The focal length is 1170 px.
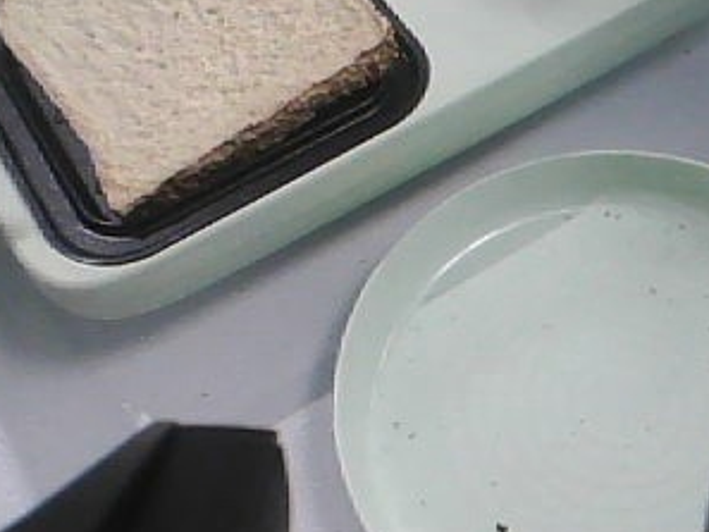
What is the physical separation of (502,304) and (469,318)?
0.043 ft

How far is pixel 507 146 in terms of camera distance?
45.4cm

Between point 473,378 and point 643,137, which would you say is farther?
point 643,137

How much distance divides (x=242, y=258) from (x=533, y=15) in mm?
133

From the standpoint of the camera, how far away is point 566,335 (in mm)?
404

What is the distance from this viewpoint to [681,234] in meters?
0.418

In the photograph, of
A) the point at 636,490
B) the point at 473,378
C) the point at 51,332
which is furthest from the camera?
the point at 51,332

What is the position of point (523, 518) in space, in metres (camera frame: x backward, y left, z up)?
(-0.373, -0.054, -0.081)

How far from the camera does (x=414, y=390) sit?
1.315 feet

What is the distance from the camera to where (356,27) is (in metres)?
0.397

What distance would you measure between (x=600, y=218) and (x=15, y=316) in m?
0.213

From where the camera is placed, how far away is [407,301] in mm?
415

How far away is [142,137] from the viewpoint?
1.276 feet

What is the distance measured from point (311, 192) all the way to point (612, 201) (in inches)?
4.56

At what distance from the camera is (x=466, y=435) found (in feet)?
1.281

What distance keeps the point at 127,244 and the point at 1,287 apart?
88 millimetres

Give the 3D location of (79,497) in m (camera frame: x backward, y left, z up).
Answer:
(-0.101, 0.022, -0.019)

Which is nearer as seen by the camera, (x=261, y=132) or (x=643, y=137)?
(x=261, y=132)

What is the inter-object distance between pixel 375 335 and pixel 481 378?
39 mm

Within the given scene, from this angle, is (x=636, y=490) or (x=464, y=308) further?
(x=464, y=308)

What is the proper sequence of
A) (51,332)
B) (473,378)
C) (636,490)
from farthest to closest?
(51,332) > (473,378) > (636,490)

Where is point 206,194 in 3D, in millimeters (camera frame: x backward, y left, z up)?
(-388, 47, 23)

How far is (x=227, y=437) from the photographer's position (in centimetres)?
11.6
